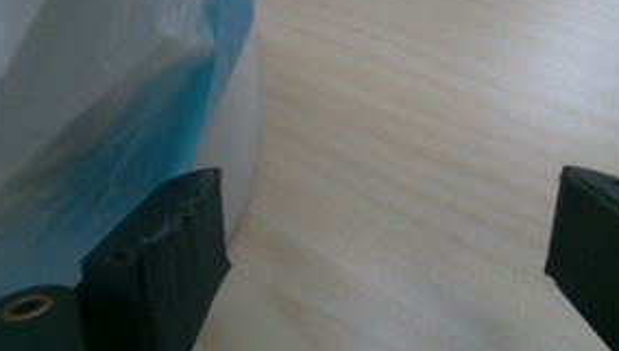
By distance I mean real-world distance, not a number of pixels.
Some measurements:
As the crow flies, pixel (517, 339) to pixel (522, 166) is 5.7 cm.
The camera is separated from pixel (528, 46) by 18.5 cm.
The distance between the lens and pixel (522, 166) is 15.3 cm.
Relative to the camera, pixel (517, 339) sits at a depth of 12.3 cm.
